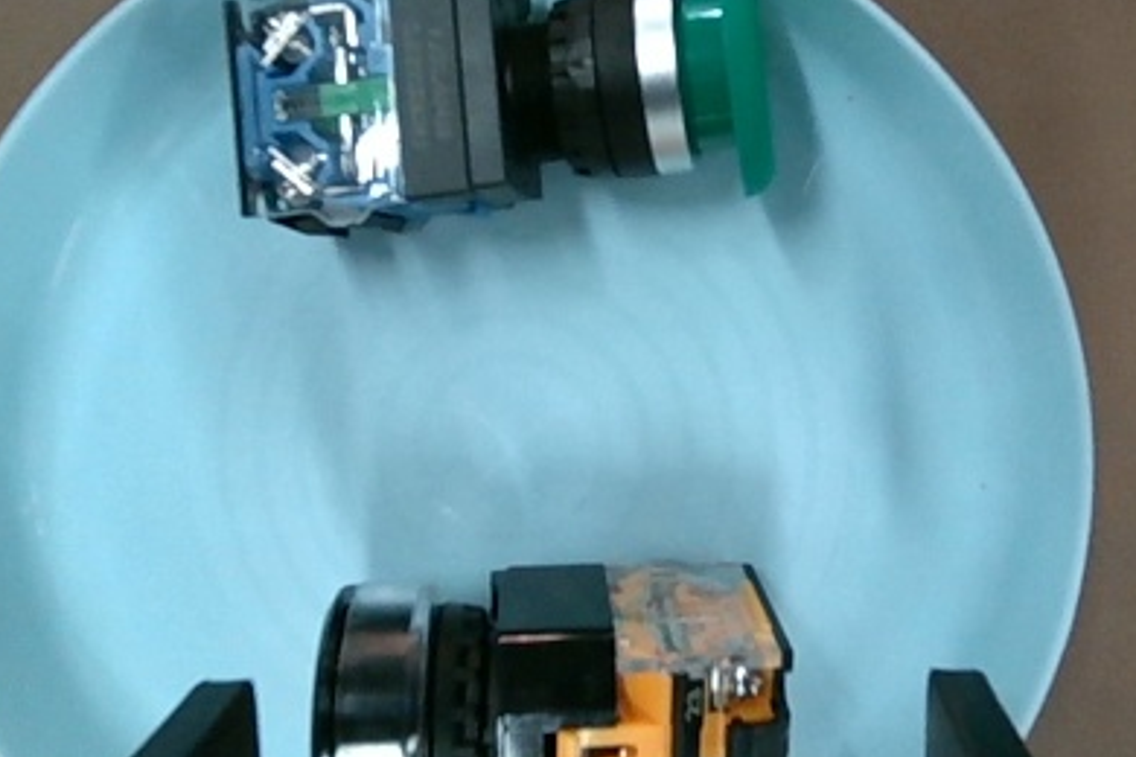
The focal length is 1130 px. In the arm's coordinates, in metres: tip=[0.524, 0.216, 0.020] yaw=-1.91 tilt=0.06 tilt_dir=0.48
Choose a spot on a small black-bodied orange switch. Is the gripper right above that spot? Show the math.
Small black-bodied orange switch: pixel (560, 703)
Going straight down, the gripper lands at: (599, 698)
Offset right in the image ≈ -0.005 m
Offset up in the image ≈ 0.001 m
Image right, in the arm's axes = (cos(yaw), sin(yaw)) = (cos(-1.91), sin(-1.91)) = (-0.333, -0.943)
Image up, in the arm's axes = (-sin(yaw), cos(yaw)) = (0.943, -0.333)
Move = offset right × image right + offset up × image up = -0.005 × (-0.333, -0.943) + 0.001 × (0.943, -0.333) = (0.003, 0.004) m
New position = tip + move = (0.524, 0.216) + (0.003, 0.004) = (0.527, 0.220) m
Length of the move = √(0.003² + 0.004²) = 0.005 m
Lined up (within 0.02 m)? 0.005 < 0.02, so yes
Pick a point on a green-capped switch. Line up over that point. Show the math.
Green-capped switch: pixel (496, 88)
Going straight down, the gripper lands at: (599, 698)
Offset right in the image ≈ -0.013 m
Offset up in the image ≈ 0.088 m
Image right, in the arm's axes = (cos(yaw), sin(yaw)) = (cos(-1.91), sin(-1.91)) = (-0.333, -0.943)
Image up, in the arm's axes = (-sin(yaw), cos(yaw)) = (0.943, -0.333)
Move = offset right × image right + offset up × image up = -0.013 × (-0.333, -0.943) + 0.088 × (0.943, -0.333) = (0.087, -0.017) m
New position = tip + move = (0.524, 0.216) + (0.087, -0.017) = (0.611, 0.199) m
Length of the move = √(0.087² + (-0.017)²) = 0.089 m
Lined up already (within 0.02 m)? 0.089 ≥ 0.02, so no
